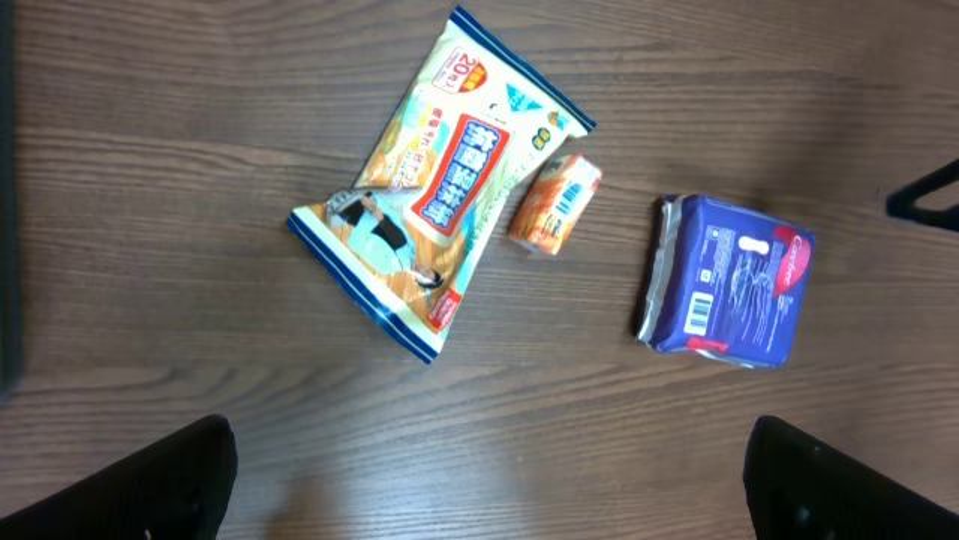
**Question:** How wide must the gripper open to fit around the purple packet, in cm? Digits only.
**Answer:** 12.5

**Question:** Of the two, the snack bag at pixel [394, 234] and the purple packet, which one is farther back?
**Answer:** purple packet

